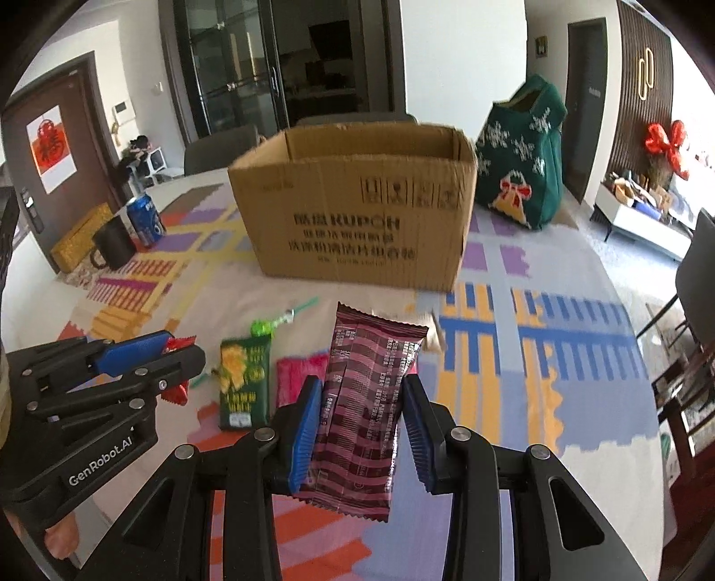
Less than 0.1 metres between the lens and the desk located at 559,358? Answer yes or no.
no
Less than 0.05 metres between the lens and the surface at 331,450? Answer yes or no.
no
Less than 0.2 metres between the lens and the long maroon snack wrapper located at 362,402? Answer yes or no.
yes
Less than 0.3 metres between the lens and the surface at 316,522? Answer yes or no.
yes
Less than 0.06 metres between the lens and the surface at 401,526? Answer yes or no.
no
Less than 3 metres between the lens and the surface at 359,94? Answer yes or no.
yes
